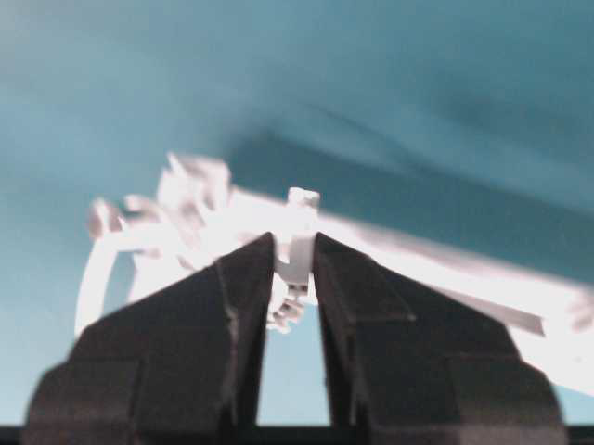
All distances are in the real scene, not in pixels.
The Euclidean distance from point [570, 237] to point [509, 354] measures 141 millimeters.
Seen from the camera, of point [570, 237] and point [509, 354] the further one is point [570, 237].
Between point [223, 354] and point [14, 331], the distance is 224 millimeters.
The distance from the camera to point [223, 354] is 78 millimeters.
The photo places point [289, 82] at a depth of 232 millimeters.
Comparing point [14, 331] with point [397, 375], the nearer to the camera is point [397, 375].
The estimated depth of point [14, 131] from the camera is 268 millimeters.
